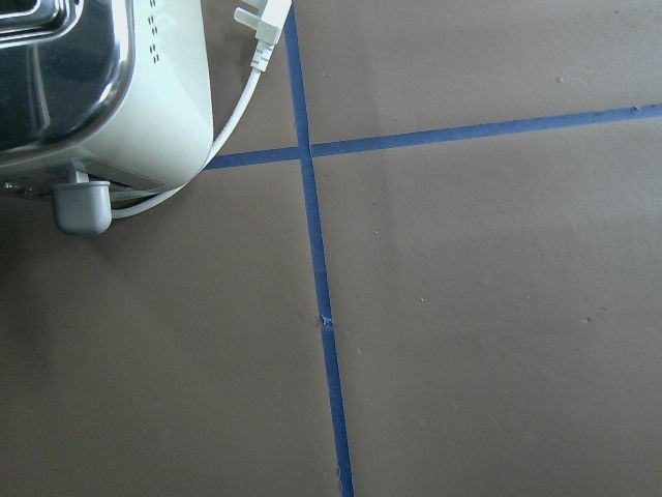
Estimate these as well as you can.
[INFO] point (242,284) camera depth (inches): 14.6
[INFO] point-to-point distance point (632,84)–point (20,266) (inches): 19.6
[INFO] depth of point (632,84) (inches): 14.9
[INFO] direct distance point (133,435)–point (242,284) (inches): 5.6
